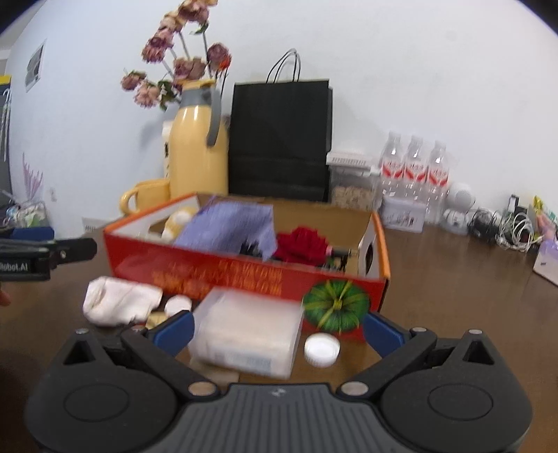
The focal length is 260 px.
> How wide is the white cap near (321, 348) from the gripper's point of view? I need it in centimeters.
Probably around 3.1cm.
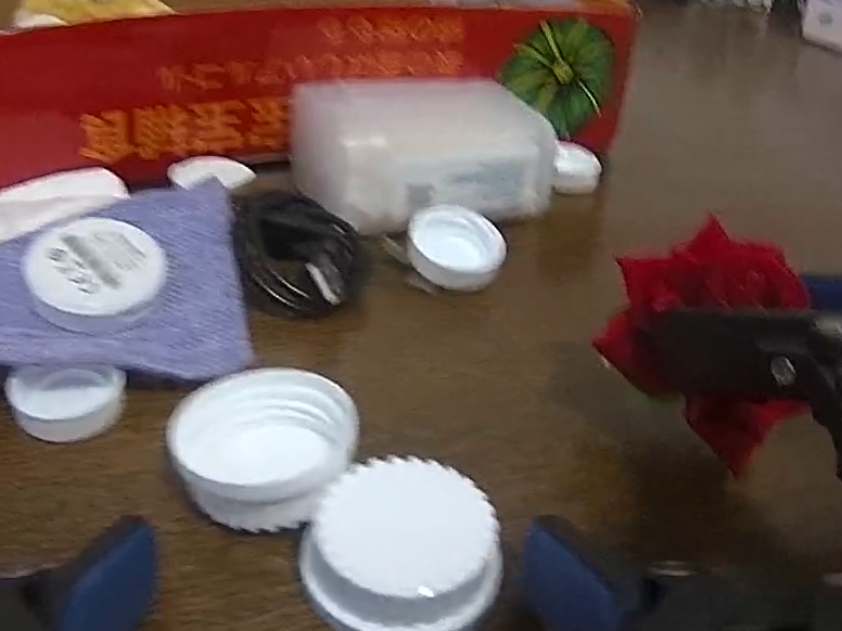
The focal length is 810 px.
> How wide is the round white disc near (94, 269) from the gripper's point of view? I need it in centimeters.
Probably around 4.0cm.
